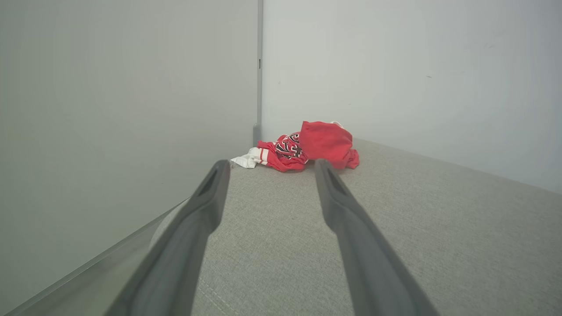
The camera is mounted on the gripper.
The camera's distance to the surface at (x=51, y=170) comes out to four hundred fifty-one millimetres.
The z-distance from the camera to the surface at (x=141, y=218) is six hundred seventy-eight millimetres.
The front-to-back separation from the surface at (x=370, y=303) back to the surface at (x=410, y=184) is three hundred sixteen millimetres.
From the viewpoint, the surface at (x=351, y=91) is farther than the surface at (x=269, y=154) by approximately three hundred three millimetres.
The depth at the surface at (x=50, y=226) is four hundred seventy-four millimetres.
